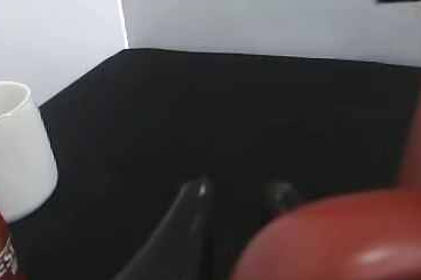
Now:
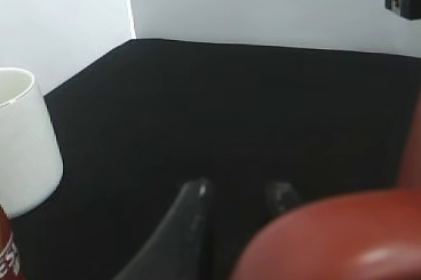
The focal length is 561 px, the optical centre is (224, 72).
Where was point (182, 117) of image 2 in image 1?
[171, 124]
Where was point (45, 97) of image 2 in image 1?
[39, 108]
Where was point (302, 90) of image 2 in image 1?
[285, 98]
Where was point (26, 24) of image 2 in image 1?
[23, 38]
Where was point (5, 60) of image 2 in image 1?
[2, 72]
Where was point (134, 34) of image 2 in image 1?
[127, 44]
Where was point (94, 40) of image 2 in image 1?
[88, 51]
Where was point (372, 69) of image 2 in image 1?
[352, 76]
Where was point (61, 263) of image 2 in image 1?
[55, 264]
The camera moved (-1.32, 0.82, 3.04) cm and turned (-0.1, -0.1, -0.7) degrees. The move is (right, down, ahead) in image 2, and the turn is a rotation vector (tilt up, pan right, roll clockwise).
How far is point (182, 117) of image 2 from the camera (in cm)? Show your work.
Match in image 1: (171, 124)
Lens distortion: small
With the camera's turn undone = (171, 124) rotated by (0.1, 0.1, 0.7) degrees = (171, 122)
Shift in x = 171 - 182 = -11 px
Pixels from centre = 171 - 224 = -53 px
Depth = (focal length * move right - pixels from centre * move ahead) / shift = (561 * (-1.32) - (-53) * 3.04) / (-11) = (-740.52 - (-161.12)) / (-11) = -579.4 / (-11) = 52.7 cm
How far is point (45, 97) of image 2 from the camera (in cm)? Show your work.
Match in image 1: (39, 108)
Lens distortion: small
With the camera's turn undone = (39, 108) rotated by (0.1, 0.1, 0.7) degrees = (40, 105)
Shift in y = 105 - 97 = 8 px, too small to triangulate
Depth by eye ≈ 60.0 cm
